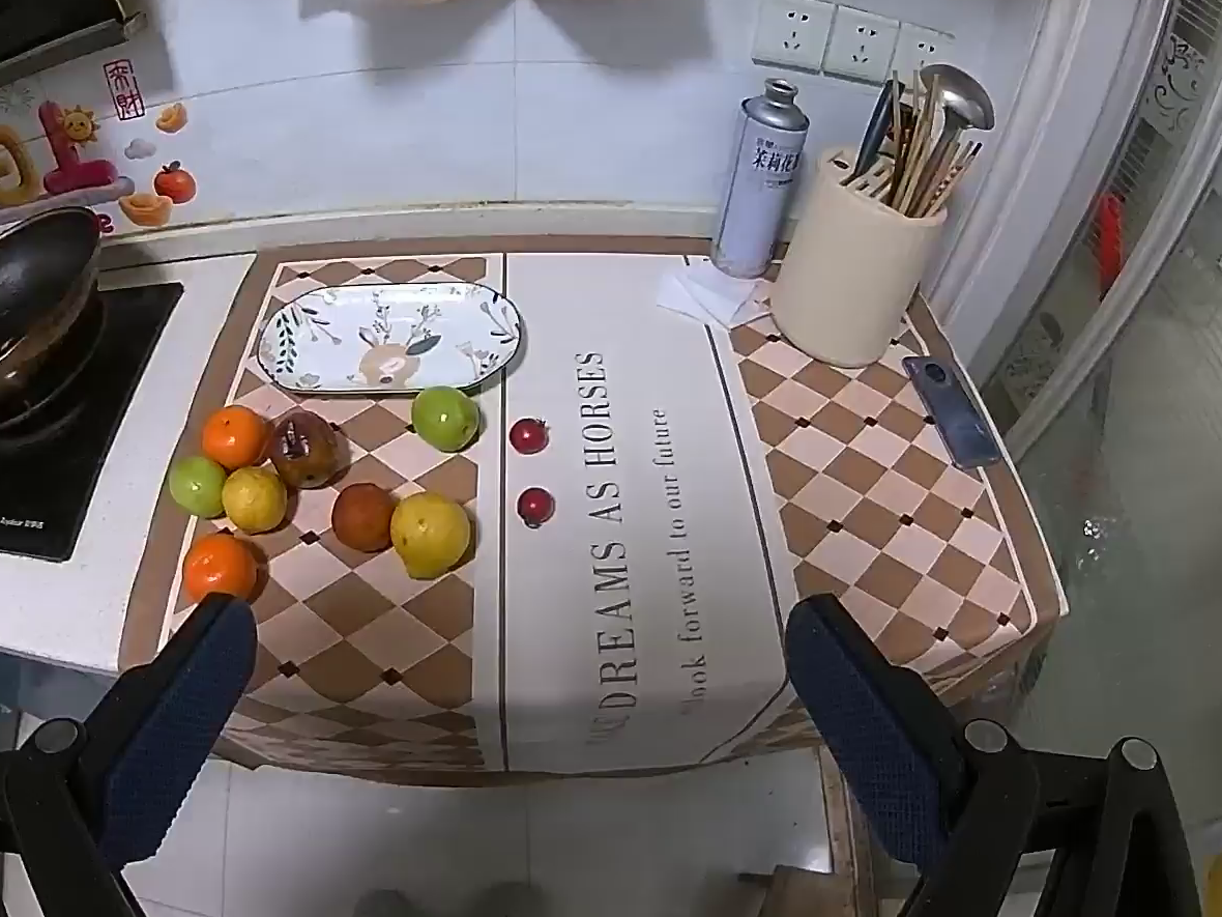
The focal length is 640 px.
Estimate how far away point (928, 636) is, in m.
0.452
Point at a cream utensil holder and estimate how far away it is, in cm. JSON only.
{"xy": [854, 260], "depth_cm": 55.6}
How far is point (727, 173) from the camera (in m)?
0.731
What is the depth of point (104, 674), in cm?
44.7
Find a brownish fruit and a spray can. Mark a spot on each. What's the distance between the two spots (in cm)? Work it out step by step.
Brownish fruit: pixel (366, 508), depth: about 49.4 cm
Spray can: pixel (768, 152), depth: about 61.0 cm
Offset in the image plane: about 52.8 cm
Depth offset = 61.0 - 49.4 = 11.6 cm
Total distance = sqrt(offset in the image plane^2 + depth offset^2) = sqrt(52.8^2 + 11.6^2) = 54.1 cm
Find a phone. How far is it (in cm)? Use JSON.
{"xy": [969, 437], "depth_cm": 57.6}
